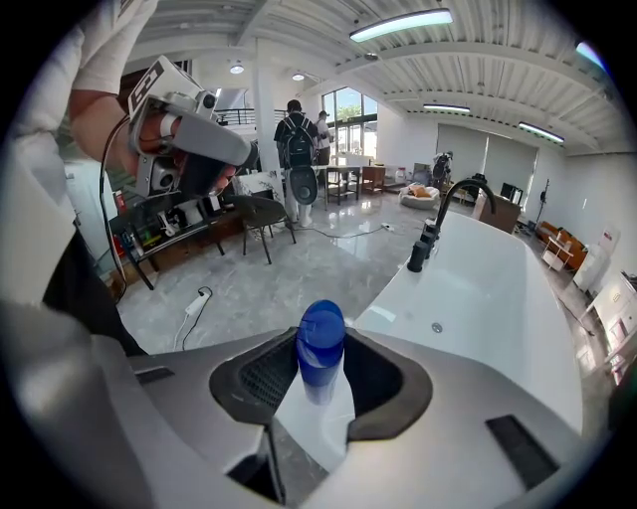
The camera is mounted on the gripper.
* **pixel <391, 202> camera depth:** 127.5 inches
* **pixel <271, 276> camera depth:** 51.8 inches
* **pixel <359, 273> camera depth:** 51.1 inches
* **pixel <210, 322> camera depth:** 35.7 inches
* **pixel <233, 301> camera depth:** 42.4 inches
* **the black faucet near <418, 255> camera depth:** 14.8 inches
